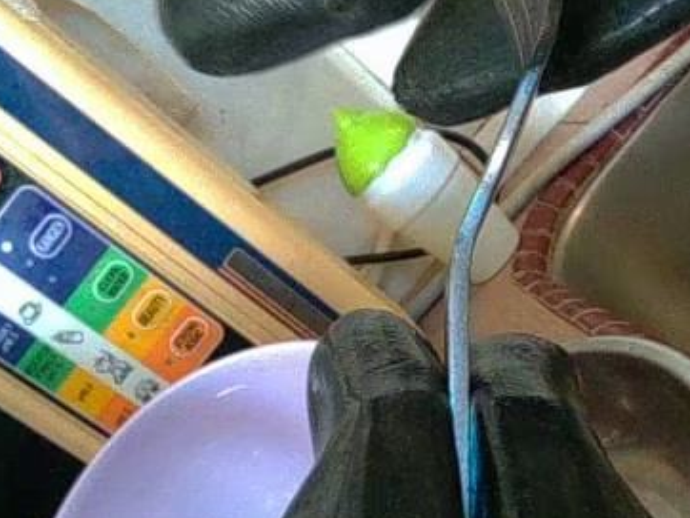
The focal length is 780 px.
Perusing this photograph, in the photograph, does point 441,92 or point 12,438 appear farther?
point 12,438

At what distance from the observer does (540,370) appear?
8.5 centimetres

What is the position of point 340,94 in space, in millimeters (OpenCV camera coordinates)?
(-3, -97, 472)

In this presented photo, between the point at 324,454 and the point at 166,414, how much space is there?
0.167 metres

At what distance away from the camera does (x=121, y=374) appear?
0.320 meters

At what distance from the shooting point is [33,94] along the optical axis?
30.6 cm

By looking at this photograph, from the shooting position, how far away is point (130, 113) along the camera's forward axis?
316 mm

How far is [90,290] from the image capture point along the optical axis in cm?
31.5

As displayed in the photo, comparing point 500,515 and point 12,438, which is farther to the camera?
point 12,438

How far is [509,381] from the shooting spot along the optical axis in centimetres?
8.1

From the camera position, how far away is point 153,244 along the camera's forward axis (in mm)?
316

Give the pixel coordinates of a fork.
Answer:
(475, 219)

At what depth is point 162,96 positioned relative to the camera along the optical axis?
1.522 ft

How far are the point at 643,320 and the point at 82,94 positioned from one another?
261 mm

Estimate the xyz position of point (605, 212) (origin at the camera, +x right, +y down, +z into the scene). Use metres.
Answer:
(0.133, -0.023, 0.388)

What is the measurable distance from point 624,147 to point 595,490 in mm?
367

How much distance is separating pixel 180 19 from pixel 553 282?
0.286 m

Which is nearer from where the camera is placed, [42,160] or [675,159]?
[42,160]
